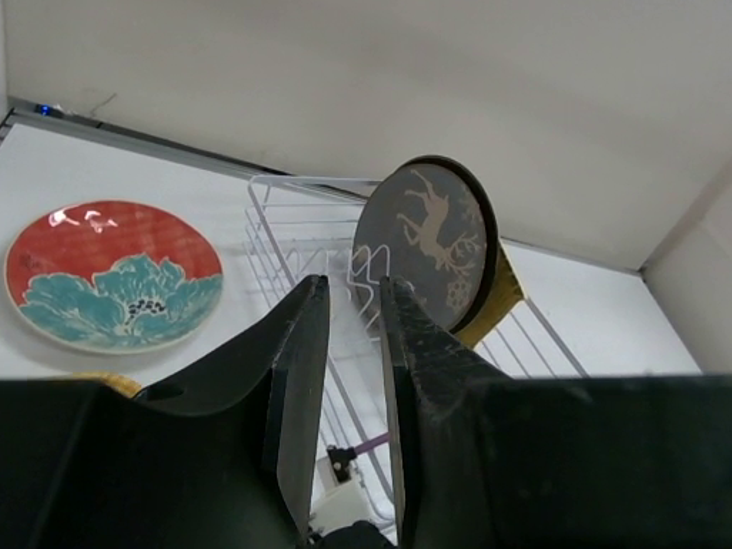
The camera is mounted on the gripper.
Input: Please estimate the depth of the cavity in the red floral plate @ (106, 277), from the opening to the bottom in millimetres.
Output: 16 millimeters
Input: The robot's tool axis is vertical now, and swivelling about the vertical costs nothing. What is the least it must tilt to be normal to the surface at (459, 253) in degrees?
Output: 83°
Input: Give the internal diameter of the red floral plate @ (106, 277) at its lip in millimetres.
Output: 192 millimeters
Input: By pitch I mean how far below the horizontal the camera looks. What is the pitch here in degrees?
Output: 40°
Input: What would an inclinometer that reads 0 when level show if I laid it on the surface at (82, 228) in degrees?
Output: 14°
